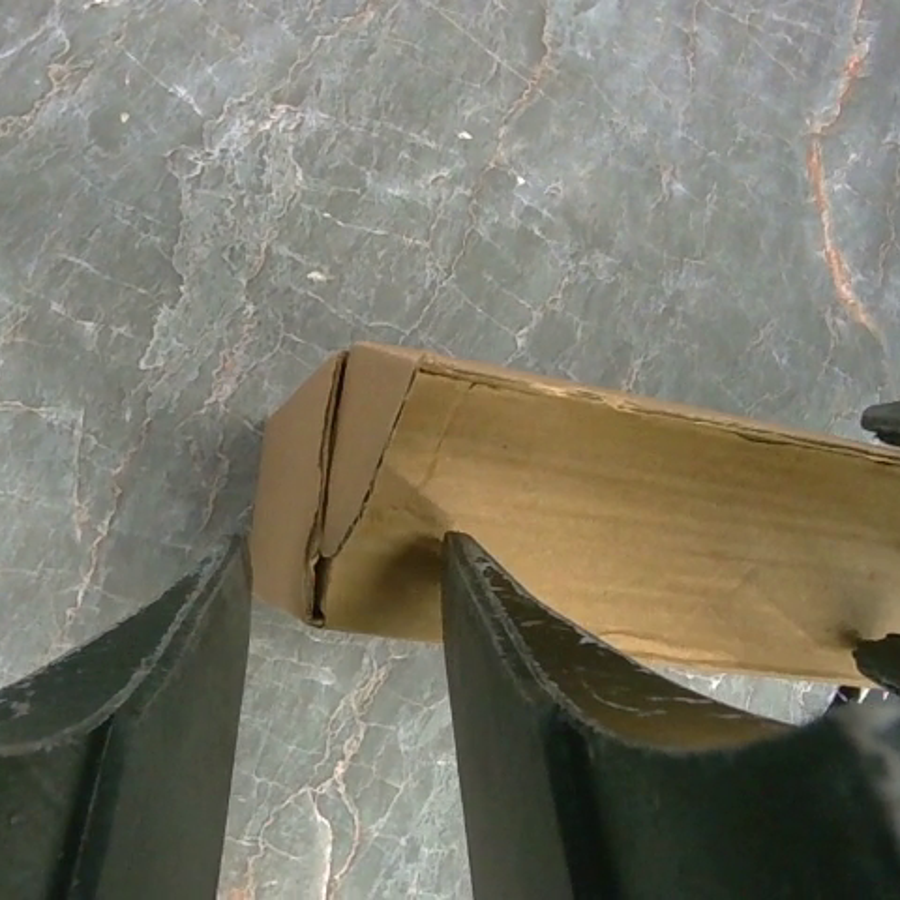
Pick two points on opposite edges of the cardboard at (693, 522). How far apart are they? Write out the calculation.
Real span ≈ 5.1 cm
Edges: (672, 663), (711, 413)
Apparent span = √((711 − 672)² + (663 − 413)²) = 253 px
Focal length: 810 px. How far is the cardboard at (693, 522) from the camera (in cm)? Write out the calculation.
Depth = focal length × real span ÷ apparent span = 810 × 5.1 ÷ 253 = 16.3 cm
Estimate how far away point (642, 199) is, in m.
0.284
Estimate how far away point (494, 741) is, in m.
0.093
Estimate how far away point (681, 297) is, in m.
0.282
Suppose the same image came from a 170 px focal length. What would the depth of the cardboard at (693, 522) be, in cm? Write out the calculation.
Depth = focal length × real span ÷ apparent span = 170 × 5.1 ÷ 253 = 3.4 cm
